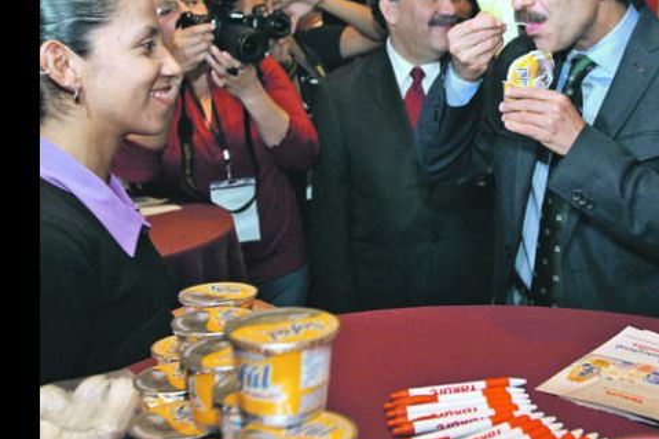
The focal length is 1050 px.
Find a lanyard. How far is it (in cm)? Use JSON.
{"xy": [215, 132], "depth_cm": 184.0}
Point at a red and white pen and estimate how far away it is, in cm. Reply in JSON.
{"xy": [449, 399], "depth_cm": 96.2}
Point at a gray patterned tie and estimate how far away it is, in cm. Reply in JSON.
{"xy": [556, 205], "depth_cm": 136.7}
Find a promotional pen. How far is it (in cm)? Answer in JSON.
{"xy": [450, 434], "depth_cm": 90.6}
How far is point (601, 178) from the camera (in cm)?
123.1
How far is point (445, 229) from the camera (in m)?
1.79
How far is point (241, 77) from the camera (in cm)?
181.1
